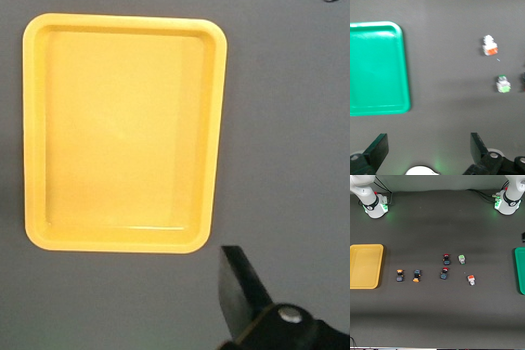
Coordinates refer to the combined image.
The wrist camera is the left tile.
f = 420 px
From the viewpoint of this photo, the yellow tray located at x=117, y=132 is five hundred ninety-eight millimetres away.
From the image, the width of the yellow tray located at x=117, y=132 is estimated at two hundred sixty-eight millimetres.
